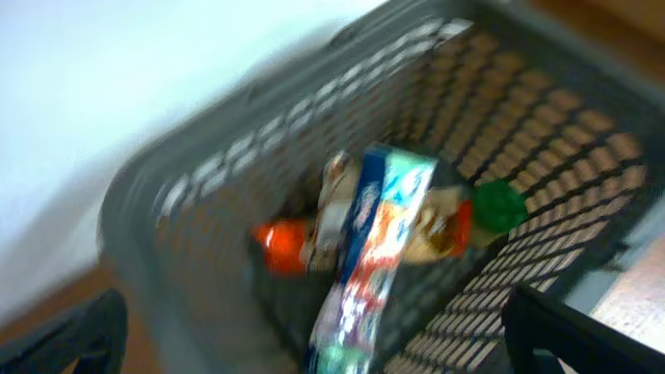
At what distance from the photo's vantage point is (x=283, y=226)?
440mm

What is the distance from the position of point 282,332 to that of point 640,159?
42.2 cm

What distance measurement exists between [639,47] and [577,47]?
0.589 meters

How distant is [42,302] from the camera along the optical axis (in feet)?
1.580

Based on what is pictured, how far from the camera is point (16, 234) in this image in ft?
1.242

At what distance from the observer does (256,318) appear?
44.1cm

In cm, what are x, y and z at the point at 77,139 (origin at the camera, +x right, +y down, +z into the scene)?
(-26.5, -5.0, 34.5)

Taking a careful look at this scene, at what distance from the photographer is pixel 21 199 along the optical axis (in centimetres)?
35.3

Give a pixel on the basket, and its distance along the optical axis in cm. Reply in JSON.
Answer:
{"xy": [156, 197], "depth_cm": 27.6}

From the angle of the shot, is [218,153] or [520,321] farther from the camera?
[218,153]

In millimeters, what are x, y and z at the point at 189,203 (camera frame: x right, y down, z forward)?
(-134, 14, 314)

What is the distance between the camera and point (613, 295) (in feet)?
1.579

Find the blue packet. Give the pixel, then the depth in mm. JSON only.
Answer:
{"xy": [376, 244], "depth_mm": 355}

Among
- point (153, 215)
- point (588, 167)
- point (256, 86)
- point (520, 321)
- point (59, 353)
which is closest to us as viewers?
point (59, 353)

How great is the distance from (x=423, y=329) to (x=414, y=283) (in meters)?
0.061

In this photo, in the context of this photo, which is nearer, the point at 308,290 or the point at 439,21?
the point at 439,21

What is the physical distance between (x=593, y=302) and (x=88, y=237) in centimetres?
55.8

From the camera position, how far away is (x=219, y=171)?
0.323 meters

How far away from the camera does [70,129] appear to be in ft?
1.090
